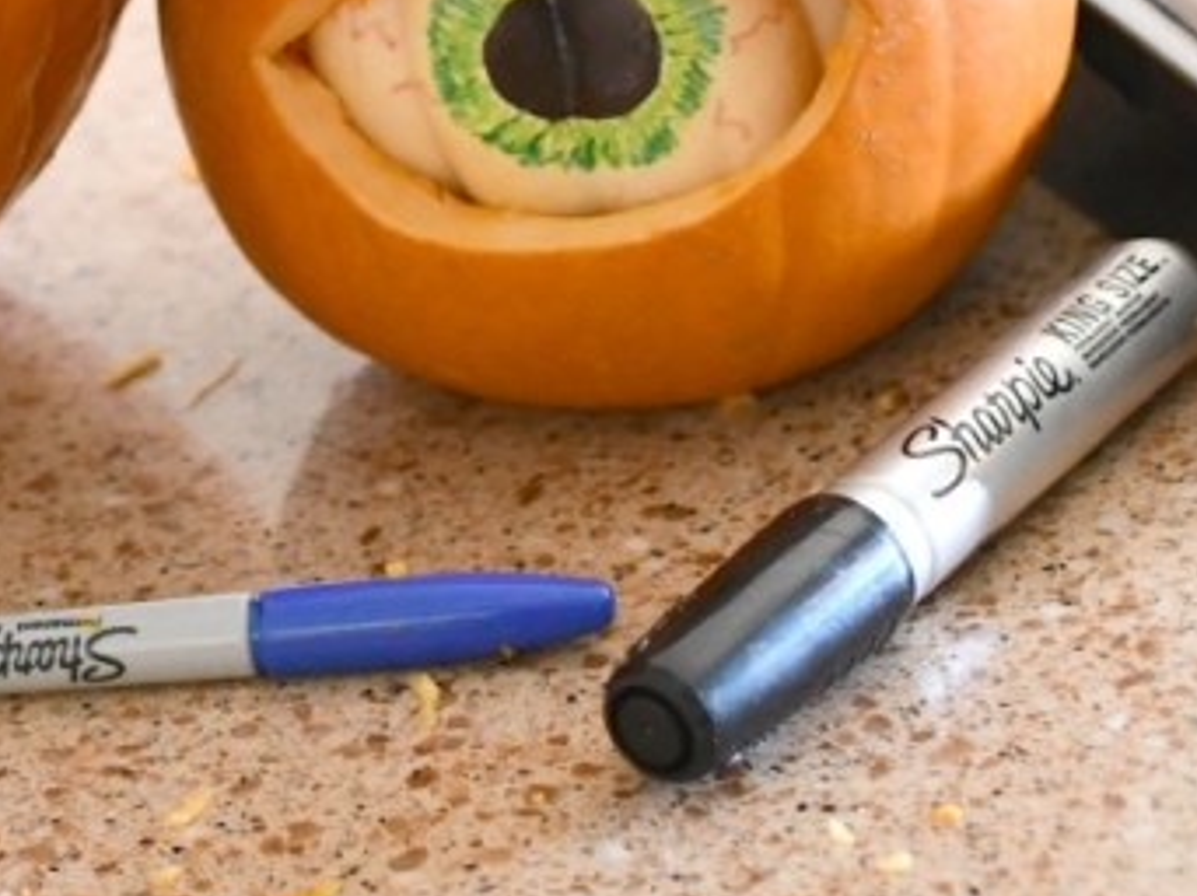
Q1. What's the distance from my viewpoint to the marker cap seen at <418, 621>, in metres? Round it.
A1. That's 0.88 metres.

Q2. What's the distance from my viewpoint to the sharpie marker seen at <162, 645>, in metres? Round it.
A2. That's 0.89 metres.

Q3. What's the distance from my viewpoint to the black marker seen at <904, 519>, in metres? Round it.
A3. That's 0.87 metres.

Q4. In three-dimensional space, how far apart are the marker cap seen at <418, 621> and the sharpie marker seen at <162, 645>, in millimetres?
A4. Estimated: 39 millimetres.

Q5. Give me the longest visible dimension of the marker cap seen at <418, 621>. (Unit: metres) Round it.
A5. Somewhere around 0.05 metres.

